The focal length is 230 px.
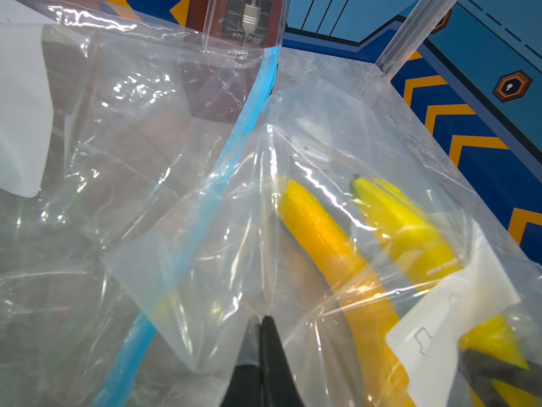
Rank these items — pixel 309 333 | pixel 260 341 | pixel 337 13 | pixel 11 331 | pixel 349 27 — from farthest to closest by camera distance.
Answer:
pixel 349 27
pixel 337 13
pixel 309 333
pixel 11 331
pixel 260 341

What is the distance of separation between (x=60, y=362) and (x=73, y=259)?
55 millimetres

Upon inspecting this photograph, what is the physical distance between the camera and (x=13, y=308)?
4.98 inches

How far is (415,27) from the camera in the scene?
0.500m

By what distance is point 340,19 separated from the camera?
44.4cm

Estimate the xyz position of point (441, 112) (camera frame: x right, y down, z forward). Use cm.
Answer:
(37.0, -18.5, 50.5)

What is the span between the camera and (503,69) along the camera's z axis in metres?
0.416

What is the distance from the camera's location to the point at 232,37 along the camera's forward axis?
208mm

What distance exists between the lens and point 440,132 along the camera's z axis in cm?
51.3

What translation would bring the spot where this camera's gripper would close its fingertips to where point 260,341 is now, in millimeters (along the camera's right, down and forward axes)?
(0, -5, -17)

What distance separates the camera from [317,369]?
0.171m

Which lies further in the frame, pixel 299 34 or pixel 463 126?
pixel 463 126

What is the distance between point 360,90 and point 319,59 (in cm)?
9.5

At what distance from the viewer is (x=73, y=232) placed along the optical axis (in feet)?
0.506

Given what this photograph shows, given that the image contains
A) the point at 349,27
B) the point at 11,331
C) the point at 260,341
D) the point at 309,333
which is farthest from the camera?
the point at 349,27

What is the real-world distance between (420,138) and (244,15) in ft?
1.239

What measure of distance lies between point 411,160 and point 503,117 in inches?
8.62

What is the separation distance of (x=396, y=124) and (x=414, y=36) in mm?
251

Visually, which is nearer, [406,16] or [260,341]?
[260,341]

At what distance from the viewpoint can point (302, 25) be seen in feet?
1.399

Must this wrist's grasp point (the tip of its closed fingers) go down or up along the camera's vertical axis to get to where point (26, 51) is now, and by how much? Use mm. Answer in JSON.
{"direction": "up", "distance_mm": 132}

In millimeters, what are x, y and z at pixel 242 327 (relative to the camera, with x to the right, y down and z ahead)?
(-22, 84, 166)

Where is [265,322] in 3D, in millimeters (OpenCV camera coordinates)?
(-2, 43, 89)

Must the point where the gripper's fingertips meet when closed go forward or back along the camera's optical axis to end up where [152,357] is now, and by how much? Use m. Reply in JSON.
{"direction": "forward", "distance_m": 0.045}

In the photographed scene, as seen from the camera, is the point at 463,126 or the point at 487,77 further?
the point at 463,126

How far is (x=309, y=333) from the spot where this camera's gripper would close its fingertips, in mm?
102

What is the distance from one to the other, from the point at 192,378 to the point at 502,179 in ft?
1.917
